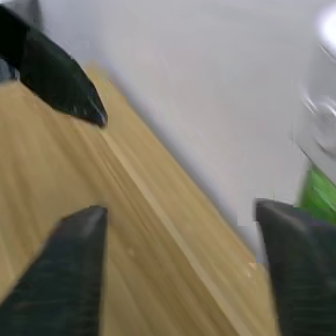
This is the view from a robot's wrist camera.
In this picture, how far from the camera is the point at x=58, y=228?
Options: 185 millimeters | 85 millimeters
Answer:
85 millimeters
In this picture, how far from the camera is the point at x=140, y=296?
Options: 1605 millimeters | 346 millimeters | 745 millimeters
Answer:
346 millimeters
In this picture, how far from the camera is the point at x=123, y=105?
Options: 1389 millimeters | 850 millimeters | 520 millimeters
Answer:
520 millimeters
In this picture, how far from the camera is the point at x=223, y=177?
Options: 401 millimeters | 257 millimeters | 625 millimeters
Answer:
401 millimeters
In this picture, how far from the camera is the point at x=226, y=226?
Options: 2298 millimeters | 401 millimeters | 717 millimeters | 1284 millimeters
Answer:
401 millimeters
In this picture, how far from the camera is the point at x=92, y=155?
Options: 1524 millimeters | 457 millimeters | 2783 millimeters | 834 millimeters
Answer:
457 millimeters
